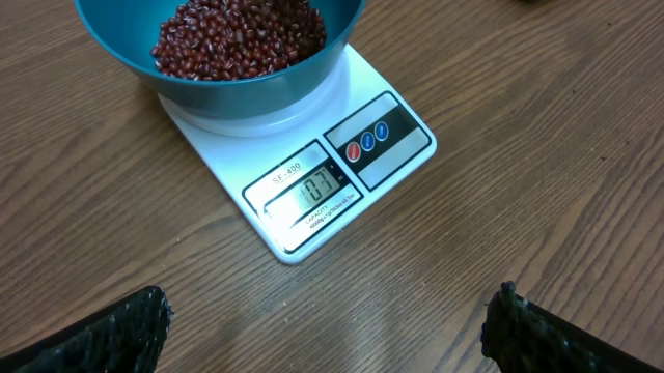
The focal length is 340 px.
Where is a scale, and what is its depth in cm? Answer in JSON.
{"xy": [307, 161], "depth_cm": 24.3}
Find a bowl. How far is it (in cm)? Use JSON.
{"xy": [120, 21], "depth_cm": 20.8}
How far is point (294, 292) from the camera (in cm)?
22.9
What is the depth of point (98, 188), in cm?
24.6
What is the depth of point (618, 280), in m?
0.248
